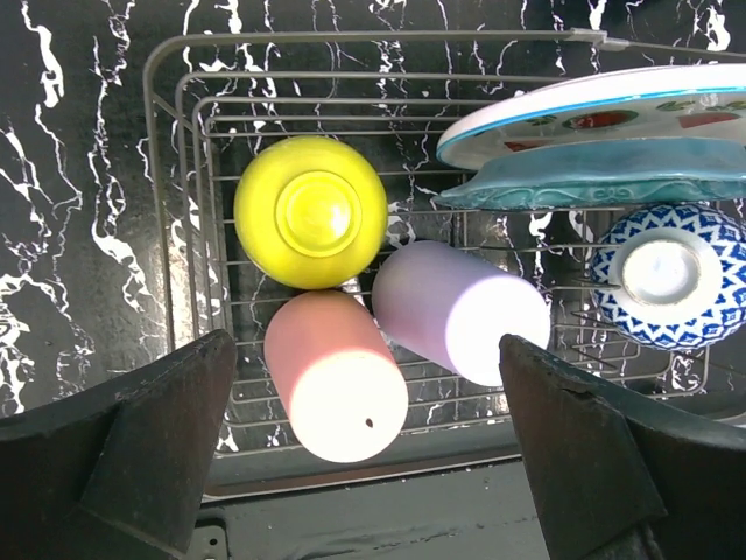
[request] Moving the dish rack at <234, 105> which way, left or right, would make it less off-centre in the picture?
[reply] Right
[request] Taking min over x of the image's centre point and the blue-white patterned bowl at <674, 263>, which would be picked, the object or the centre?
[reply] The centre
